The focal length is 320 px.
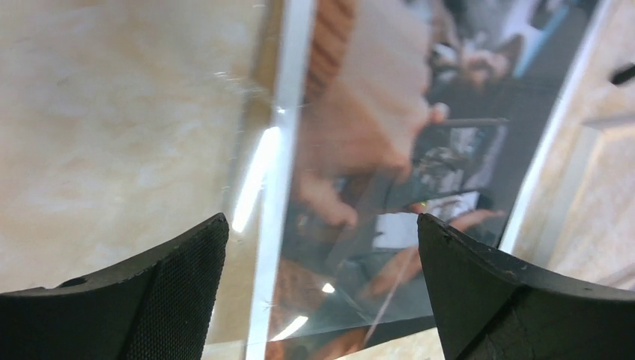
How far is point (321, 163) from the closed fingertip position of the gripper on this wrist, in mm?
79

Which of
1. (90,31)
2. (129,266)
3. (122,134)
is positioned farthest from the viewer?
(122,134)

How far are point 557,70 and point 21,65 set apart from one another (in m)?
0.384

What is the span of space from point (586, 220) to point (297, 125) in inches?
18.60

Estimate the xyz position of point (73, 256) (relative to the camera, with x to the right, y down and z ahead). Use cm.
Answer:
(-13.9, 4.3, 17.9)

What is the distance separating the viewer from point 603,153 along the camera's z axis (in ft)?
1.307

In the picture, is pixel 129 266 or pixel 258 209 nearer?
pixel 129 266

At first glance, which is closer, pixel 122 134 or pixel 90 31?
pixel 90 31

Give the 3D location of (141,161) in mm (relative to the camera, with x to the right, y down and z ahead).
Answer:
(-99, -10, 174)

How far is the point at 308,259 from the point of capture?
0.824 feet

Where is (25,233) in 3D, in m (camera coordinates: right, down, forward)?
(-0.153, 0.028, 0.165)

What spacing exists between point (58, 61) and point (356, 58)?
0.155m

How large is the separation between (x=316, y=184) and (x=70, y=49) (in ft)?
0.494

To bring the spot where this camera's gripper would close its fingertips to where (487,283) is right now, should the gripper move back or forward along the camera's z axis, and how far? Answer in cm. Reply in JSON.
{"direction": "back", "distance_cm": 6.2}

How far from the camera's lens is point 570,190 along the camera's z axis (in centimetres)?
37.3

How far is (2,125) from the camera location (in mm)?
145

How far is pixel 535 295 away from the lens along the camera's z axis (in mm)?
68

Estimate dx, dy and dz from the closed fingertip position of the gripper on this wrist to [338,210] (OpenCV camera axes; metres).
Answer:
(0.011, 0.004, 0.095)

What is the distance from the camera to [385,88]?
222mm

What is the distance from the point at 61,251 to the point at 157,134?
8.4 cm

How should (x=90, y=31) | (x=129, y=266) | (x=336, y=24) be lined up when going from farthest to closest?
(x=336, y=24)
(x=90, y=31)
(x=129, y=266)

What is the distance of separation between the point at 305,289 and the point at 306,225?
61 millimetres

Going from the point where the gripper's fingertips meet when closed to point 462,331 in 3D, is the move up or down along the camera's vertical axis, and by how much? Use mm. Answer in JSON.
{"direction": "down", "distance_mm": 29}

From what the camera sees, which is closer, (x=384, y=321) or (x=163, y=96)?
(x=163, y=96)

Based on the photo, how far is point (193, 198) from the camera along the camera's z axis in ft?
0.639

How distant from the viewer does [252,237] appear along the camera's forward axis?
22.2cm

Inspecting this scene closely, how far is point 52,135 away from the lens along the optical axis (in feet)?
0.503
